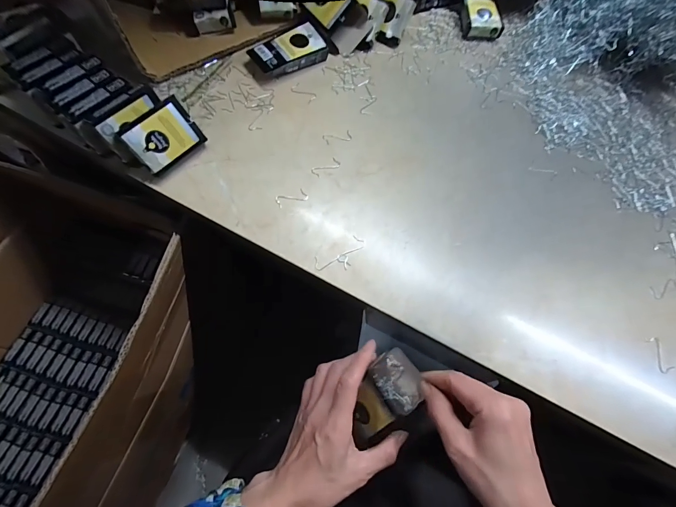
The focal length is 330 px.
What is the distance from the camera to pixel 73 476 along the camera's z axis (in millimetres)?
319

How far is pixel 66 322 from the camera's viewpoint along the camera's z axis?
0.621 m

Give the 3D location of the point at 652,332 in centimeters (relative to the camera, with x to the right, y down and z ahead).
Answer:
(32.9, 8.2, 34.2)

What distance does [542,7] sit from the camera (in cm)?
50.0

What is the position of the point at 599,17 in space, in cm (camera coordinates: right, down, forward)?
(36.8, -33.2, 46.1)

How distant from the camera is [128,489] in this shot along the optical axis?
473mm

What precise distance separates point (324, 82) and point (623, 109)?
0.425 metres

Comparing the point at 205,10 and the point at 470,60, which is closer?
the point at 205,10

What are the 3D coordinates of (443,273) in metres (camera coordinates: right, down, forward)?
(0.114, 0.022, 0.353)

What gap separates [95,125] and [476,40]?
0.525 meters

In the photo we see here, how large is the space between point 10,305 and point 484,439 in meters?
0.758

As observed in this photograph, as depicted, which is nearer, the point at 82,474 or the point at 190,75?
the point at 82,474

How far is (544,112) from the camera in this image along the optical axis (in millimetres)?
448

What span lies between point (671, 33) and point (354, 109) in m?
0.410

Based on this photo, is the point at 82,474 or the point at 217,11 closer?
the point at 82,474

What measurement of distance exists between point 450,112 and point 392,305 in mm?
280

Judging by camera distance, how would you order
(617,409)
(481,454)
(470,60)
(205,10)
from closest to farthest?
(481,454), (617,409), (205,10), (470,60)

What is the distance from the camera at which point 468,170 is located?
0.404 meters

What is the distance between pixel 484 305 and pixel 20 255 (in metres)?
0.730

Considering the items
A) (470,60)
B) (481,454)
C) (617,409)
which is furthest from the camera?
(470,60)

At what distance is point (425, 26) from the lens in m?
0.502

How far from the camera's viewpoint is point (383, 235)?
36.3cm

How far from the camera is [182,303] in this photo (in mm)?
459
